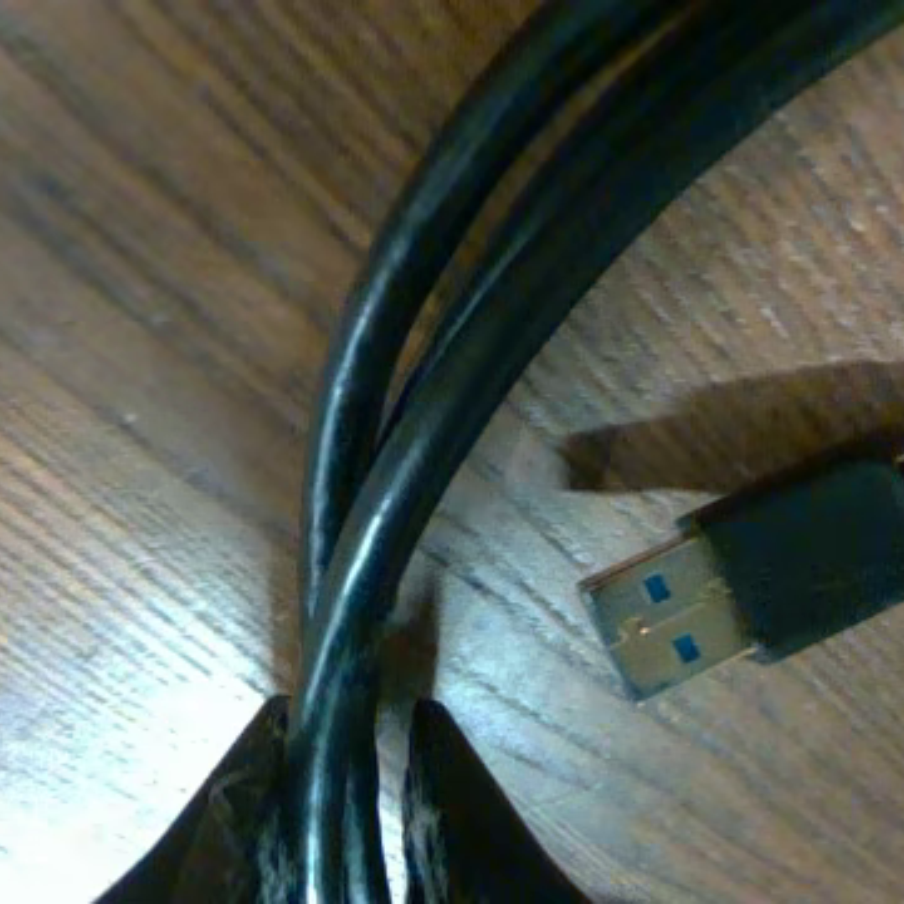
To be in line with the USB plug at <747, 591>, the fingertips should slide 1.6 inches right.
In the gripper's camera frame, the direction toward the USB plug at <747, 591> is up.
